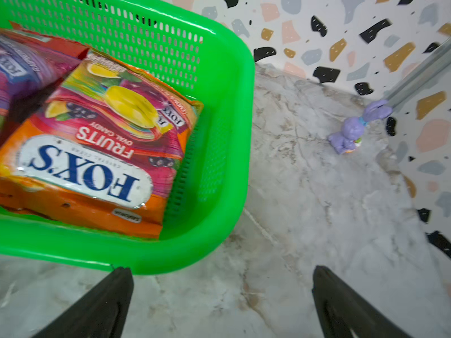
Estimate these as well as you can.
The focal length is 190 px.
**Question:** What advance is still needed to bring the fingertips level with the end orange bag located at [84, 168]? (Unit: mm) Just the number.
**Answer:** 68

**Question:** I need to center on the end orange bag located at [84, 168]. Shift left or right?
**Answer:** left

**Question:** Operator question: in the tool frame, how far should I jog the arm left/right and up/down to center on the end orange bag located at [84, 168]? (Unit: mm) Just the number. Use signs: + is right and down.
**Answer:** (-109, -22)

